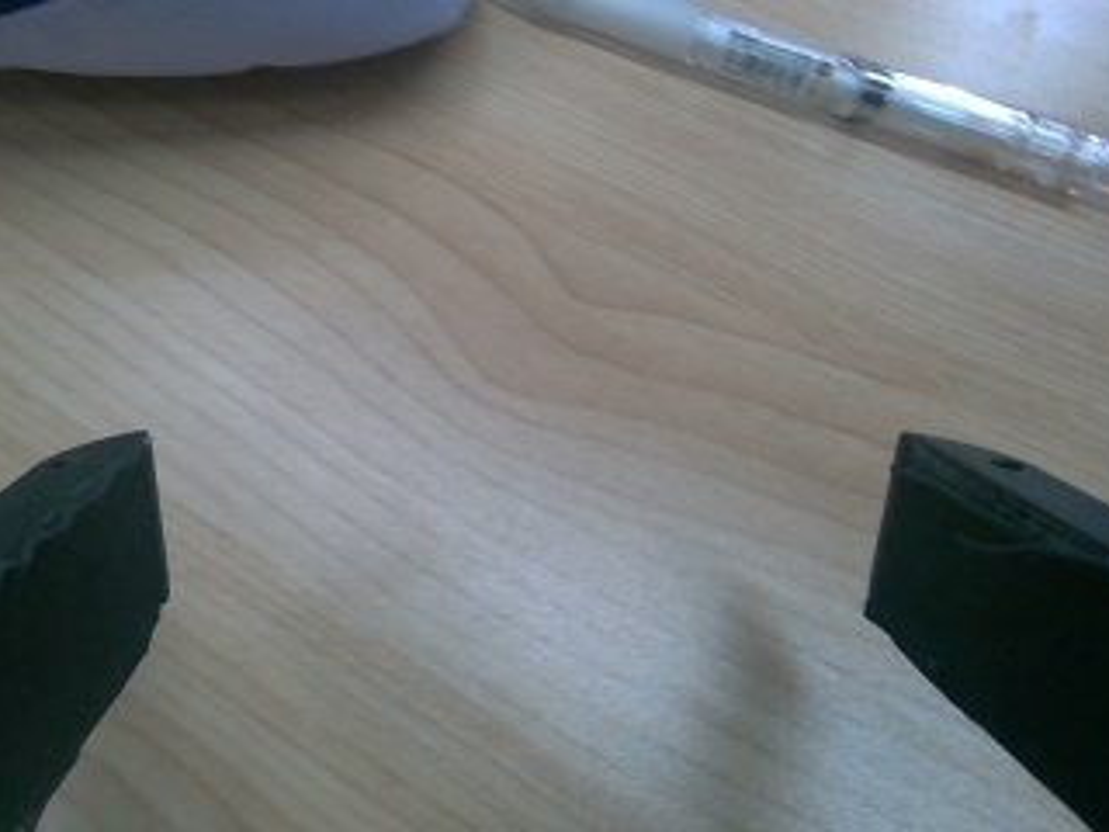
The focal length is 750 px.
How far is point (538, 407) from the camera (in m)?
0.132
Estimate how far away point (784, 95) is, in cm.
16.8
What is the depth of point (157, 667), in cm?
11.2
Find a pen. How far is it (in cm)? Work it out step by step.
Position in the image: (1055, 154)
Endpoints: (825, 108), (842, 55)
Span in pixels = sqrt((842 - 825)**2 + (108 - 55)**2) = 56 px
Physical span ~ 1.2 cm
Depth = focal length * physical span / span in pixels = 750 * 1.2 / 56 = 16.1 cm
